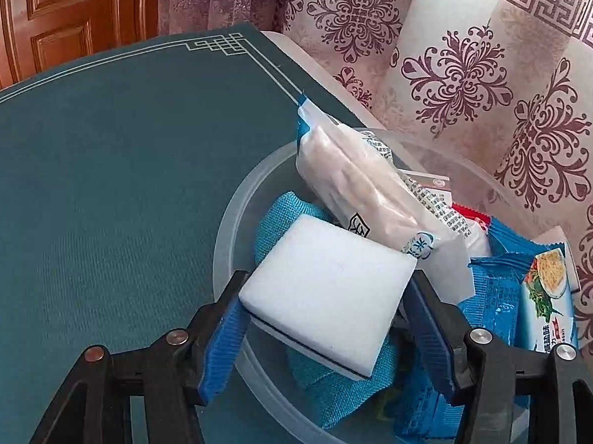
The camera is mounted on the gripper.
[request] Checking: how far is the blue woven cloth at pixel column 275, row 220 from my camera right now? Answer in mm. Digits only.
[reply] 141
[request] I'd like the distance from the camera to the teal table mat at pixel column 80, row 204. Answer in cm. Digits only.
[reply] 16.2
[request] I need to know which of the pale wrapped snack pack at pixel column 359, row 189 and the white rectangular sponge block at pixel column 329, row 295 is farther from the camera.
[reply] pale wrapped snack pack
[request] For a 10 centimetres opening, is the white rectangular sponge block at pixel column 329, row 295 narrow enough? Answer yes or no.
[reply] yes
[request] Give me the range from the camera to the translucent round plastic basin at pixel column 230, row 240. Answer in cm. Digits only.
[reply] 14.1
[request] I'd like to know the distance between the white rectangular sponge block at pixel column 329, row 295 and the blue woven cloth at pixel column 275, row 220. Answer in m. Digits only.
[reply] 0.054
